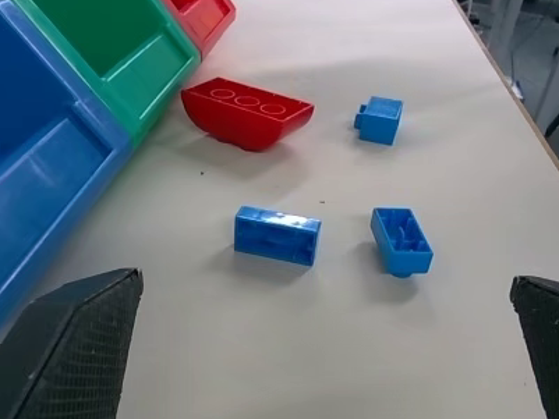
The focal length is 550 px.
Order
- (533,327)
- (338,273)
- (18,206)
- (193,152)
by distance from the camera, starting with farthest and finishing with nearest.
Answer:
(193,152)
(338,273)
(18,206)
(533,327)

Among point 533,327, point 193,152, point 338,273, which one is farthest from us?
point 193,152

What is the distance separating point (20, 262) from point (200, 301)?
61 mm

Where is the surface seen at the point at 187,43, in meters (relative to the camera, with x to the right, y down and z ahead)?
(-0.052, -0.093, 0.320)

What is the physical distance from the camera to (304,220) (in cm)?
21.2

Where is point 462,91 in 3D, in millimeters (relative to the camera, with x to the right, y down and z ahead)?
(128, -83, 390)

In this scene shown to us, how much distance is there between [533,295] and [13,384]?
8.3 centimetres

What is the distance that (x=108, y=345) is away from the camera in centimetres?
8.3

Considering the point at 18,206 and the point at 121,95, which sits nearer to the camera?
the point at 18,206

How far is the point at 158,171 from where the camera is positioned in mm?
270

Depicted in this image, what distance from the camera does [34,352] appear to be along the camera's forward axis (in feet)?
0.217

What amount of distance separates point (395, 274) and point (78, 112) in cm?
12.9

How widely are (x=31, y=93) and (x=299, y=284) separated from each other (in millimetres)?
118

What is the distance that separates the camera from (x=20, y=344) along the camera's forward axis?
6.8 centimetres

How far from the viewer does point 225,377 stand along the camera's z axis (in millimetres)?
160

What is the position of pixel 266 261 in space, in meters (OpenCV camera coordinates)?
(-0.005, 0.020, 0.214)

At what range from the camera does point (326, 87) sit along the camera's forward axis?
37.5 centimetres

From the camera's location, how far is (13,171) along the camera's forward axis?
0.542 feet

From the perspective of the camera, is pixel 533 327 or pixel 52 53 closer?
pixel 533 327

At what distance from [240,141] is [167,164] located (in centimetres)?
4.1

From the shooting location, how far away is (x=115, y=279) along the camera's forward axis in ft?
0.295

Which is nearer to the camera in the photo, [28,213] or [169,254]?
[28,213]

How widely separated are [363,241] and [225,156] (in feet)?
0.310
